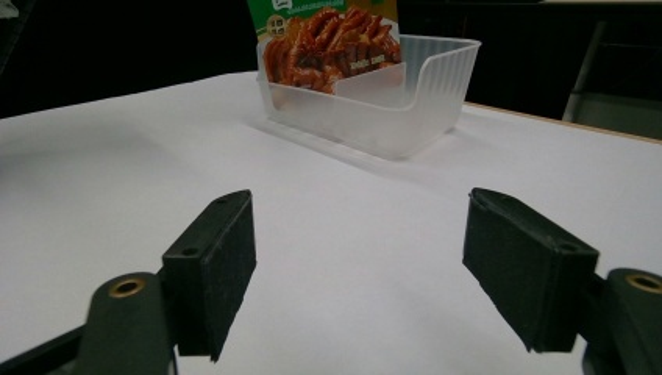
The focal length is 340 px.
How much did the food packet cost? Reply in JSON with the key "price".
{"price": "can't tell from the photo"}
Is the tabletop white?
Yes, it's white.
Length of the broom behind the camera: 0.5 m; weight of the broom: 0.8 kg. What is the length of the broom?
0.5 m
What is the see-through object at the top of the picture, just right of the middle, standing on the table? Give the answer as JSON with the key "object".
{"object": "clear plastic bin"}
How far does the camera sit from the packet @ column 328, row 39?
14.7 inches.
